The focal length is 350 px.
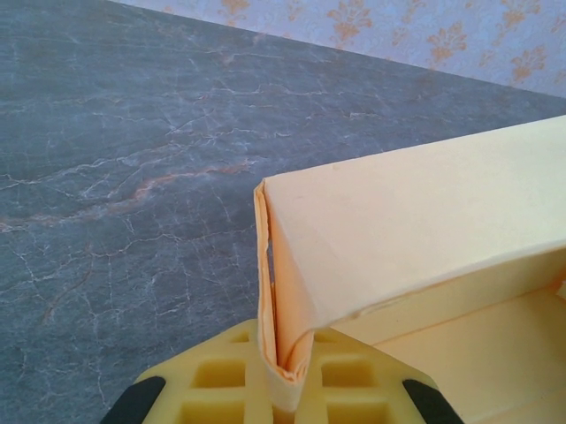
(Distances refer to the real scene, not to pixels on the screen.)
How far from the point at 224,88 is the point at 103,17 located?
0.155 meters

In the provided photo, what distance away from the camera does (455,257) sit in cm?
6.7

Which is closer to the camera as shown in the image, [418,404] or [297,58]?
[418,404]

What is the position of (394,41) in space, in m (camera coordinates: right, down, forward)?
(0.153, -0.225, 0.454)

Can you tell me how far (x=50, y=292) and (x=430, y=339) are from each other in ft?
0.568

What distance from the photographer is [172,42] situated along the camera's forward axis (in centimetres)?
34.6

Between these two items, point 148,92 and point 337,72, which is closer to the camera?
point 148,92

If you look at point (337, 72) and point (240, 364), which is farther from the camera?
point (337, 72)

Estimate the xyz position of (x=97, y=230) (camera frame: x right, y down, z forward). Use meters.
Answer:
(-0.099, 0.009, 0.188)

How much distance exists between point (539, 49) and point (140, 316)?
61.0 centimetres

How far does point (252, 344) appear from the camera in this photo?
0.254 feet

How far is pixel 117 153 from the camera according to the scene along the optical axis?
229mm

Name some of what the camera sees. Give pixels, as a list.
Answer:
- box (416,221)

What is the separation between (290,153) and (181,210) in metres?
0.105

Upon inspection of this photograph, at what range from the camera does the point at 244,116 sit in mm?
294

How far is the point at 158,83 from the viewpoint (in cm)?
29.3

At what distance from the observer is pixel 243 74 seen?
1.118 ft

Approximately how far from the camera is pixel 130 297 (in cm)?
16.9
